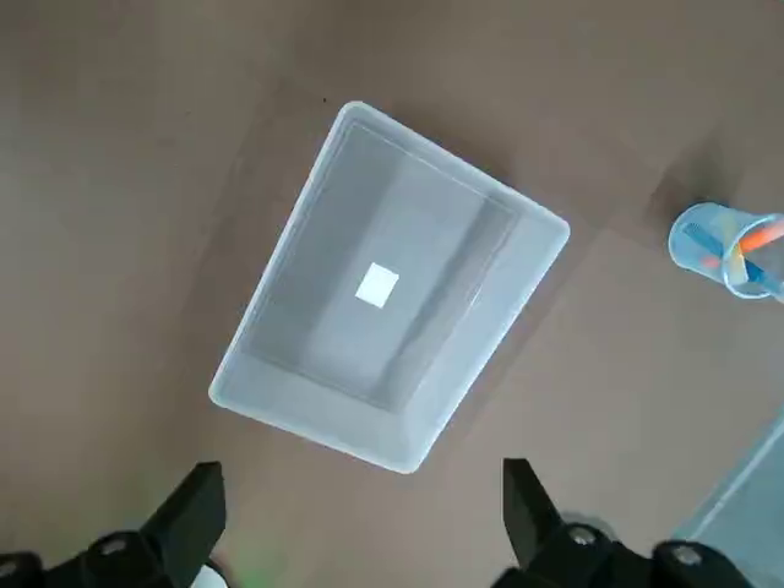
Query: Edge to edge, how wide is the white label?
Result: 3.6 cm.
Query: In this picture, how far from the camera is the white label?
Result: 55.5 cm.
